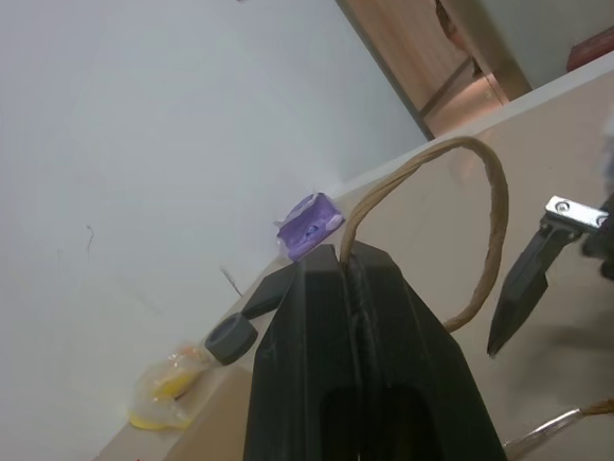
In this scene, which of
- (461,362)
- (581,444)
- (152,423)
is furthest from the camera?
(152,423)

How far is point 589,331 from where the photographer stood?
24.7 centimetres

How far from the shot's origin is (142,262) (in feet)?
2.44

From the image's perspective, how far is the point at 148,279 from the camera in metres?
0.74

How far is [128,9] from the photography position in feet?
2.78

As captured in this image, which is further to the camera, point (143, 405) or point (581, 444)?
point (143, 405)

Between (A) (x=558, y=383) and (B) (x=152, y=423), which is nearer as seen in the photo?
(A) (x=558, y=383)

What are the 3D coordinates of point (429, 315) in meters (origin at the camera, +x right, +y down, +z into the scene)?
(0.020, 0.014, 0.069)

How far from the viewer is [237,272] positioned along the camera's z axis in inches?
33.32

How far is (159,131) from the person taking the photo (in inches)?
32.48

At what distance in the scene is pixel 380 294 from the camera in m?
0.07

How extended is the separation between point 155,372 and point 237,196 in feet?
1.36

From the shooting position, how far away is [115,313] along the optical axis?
0.70 m

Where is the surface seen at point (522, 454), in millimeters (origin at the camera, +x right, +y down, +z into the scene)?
(113, 117, 215)

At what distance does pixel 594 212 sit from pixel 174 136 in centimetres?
77.8

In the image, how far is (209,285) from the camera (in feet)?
2.64

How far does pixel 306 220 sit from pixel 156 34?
504 mm

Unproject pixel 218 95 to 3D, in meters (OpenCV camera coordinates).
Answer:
(-0.193, -0.297, 0.925)

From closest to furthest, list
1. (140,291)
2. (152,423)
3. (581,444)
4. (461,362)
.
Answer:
1. (461,362)
2. (581,444)
3. (152,423)
4. (140,291)

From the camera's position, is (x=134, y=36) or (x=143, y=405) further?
(x=134, y=36)

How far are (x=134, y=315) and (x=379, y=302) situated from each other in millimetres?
728

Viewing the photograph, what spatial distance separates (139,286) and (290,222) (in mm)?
298

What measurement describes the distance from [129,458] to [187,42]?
2.627 ft
